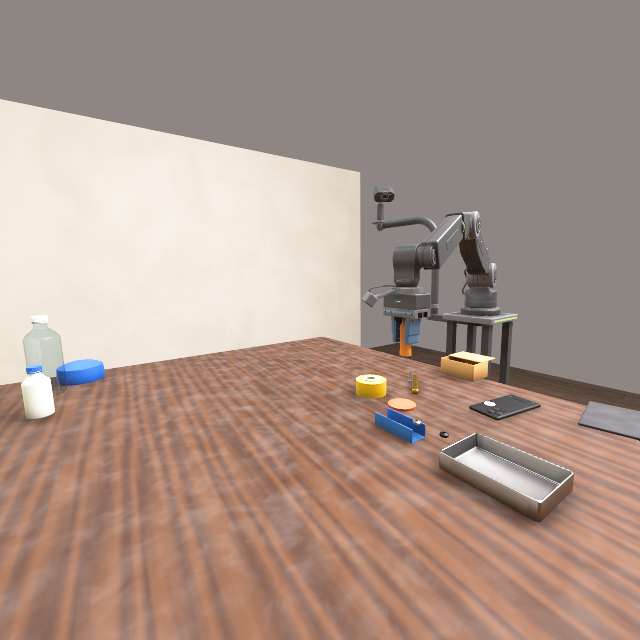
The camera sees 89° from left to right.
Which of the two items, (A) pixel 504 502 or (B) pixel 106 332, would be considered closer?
(A) pixel 504 502

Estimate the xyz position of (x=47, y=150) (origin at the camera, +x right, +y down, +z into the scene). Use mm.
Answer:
(-1359, -845, 1623)

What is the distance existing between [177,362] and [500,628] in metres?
1.164

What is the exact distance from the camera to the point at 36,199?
161.9 cm

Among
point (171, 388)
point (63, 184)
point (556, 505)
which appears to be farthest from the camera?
point (63, 184)

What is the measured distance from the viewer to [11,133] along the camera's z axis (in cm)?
154.5

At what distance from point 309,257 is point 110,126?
142.3 centimetres

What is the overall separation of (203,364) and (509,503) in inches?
39.84

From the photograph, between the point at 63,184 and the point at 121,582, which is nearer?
the point at 121,582

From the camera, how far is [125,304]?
188.1 cm

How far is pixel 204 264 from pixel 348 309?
1.252 meters

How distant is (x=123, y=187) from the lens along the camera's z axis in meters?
1.816

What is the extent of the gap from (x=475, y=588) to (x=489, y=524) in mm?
102

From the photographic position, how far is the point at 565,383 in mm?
3054

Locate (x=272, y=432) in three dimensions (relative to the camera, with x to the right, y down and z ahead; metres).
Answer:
(-0.097, 0.230, 0.666)

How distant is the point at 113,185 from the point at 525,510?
2.192 metres

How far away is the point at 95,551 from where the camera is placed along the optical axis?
38.5cm

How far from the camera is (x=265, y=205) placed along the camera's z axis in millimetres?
2293

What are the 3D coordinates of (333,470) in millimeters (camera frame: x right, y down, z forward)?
(22, 247, 534)

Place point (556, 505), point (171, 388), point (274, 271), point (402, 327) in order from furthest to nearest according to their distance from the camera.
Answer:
point (274, 271)
point (171, 388)
point (402, 327)
point (556, 505)

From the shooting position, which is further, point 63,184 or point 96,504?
point 63,184

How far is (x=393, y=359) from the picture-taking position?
47.28 inches

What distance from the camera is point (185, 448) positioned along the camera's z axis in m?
0.611
